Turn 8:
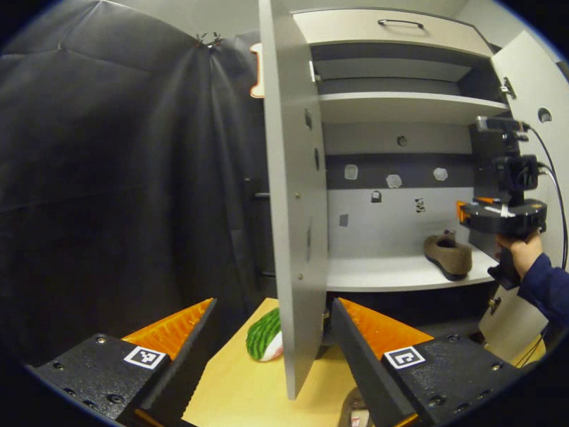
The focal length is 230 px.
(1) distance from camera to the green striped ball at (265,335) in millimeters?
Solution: 650
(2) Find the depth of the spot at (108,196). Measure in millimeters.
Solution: 484
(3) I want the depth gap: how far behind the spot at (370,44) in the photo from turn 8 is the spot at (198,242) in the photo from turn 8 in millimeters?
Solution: 475
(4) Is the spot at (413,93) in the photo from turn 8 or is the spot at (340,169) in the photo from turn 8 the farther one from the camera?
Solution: spot at (340,169) in the photo from turn 8
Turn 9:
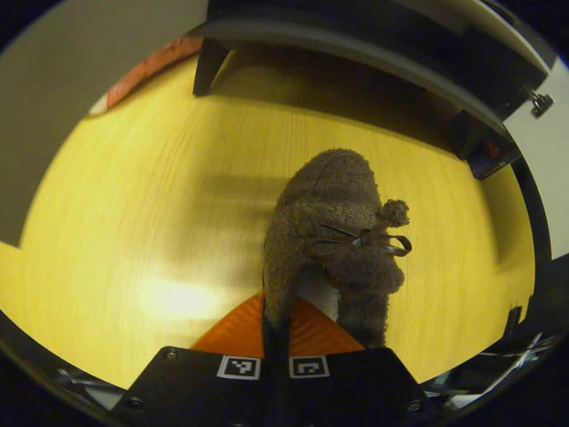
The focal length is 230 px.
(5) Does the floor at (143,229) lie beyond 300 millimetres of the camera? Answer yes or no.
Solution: No.
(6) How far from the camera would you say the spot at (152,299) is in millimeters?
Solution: 172
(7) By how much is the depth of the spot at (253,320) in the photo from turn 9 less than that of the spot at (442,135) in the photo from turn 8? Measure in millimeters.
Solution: 398
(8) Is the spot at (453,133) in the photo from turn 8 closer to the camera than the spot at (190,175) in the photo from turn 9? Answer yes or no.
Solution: No.
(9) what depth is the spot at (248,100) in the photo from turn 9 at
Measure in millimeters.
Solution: 282
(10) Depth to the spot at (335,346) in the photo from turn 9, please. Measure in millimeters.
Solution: 86
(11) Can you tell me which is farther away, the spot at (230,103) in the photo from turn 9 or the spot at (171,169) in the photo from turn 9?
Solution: spot at (230,103) in the photo from turn 9
